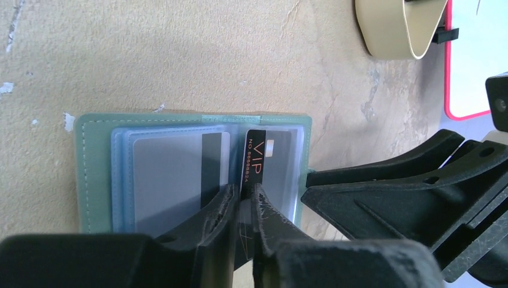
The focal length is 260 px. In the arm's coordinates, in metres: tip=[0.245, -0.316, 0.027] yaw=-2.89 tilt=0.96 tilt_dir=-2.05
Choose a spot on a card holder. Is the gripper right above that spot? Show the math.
Card holder: pixel (93, 174)
Spot straight below the gripper: (224, 182)
Gap right in the picture ≈ -0.070 m
Gap up in the picture ≈ 0.020 m
Picture right, in the arm's axes = (cos(yaw), sin(yaw)) = (cos(-2.89), sin(-2.89)) = (-0.969, -0.249)
Picture up, in the arm's axes = (-sin(yaw), cos(yaw)) = (0.249, -0.969)
Move = gap right * picture right + gap up * picture up = -0.070 * (-0.969, -0.249) + 0.020 * (0.249, -0.969) = (0.073, -0.002) m
New position = tip + move = (0.245, -0.316) + (0.073, -0.002) = (0.318, -0.318) m
Length of the move = sqrt(0.073^2 + (-0.002)^2) = 0.073 m
Lined up (within 0.02 m)? 0.073 >= 0.02, so no
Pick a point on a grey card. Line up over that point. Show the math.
Grey card: pixel (174, 174)
Spot straight below the gripper: (224, 182)
Gap right in the picture ≈ -0.037 m
Gap up in the picture ≈ 0.015 m
Picture right, in the arm's axes = (cos(yaw), sin(yaw)) = (cos(-2.89), sin(-2.89)) = (-0.969, -0.249)
Picture up, in the arm's axes = (-sin(yaw), cos(yaw)) = (0.249, -0.969)
Move = gap right * picture right + gap up * picture up = -0.037 * (-0.969, -0.249) + 0.015 * (0.249, -0.969) = (0.040, -0.005) m
New position = tip + move = (0.245, -0.316) + (0.040, -0.005) = (0.285, -0.321) m
Length of the move = sqrt(0.040^2 + (-0.005)^2) = 0.040 m
Lined up before moving (within 0.02 m)? 0.040 >= 0.02, so no
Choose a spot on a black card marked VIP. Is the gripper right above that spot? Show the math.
Black card marked VIP: pixel (256, 157)
Spot straight below the gripper: (224, 182)
Gap right in the picture ≈ 0.013 m
Gap up in the picture ≈ 0.016 m
Picture right, in the arm's axes = (cos(yaw), sin(yaw)) = (cos(-2.89), sin(-2.89)) = (-0.969, -0.249)
Picture up, in the arm's axes = (-sin(yaw), cos(yaw)) = (0.249, -0.969)
Move = gap right * picture right + gap up * picture up = 0.013 * (-0.969, -0.249) + 0.016 * (0.249, -0.969) = (-0.009, -0.019) m
New position = tip + move = (0.245, -0.316) + (-0.009, -0.019) = (0.236, -0.335) m
Length of the move = sqrt((-0.009)^2 + (-0.019)^2) = 0.021 m
Lined up (within 0.02 m)? 0.021 >= 0.02, so no
